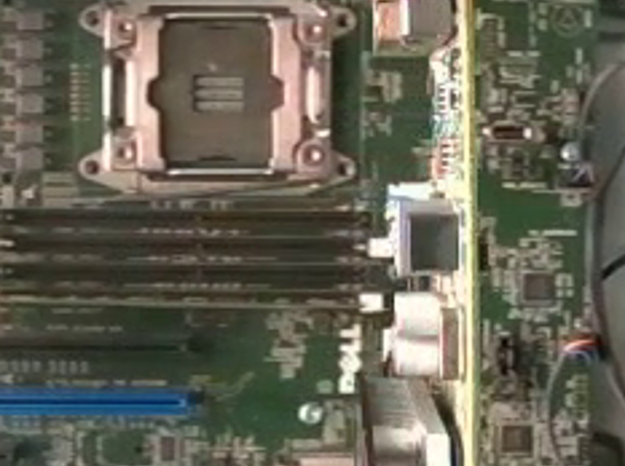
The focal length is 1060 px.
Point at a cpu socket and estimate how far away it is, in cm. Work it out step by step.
Pixel: (215, 76)
Endpoints: (103, 92), (328, 92)
Apparent span = 328 - 103 = 225 px
Actual span: about 8.3 cm
Distance from the camera = focal length * actual span / apparent span = 1060 * 8.3 / 225 = 39.1 cm
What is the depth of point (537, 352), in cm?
40.5
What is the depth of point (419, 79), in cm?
40.0
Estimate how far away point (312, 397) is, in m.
0.402
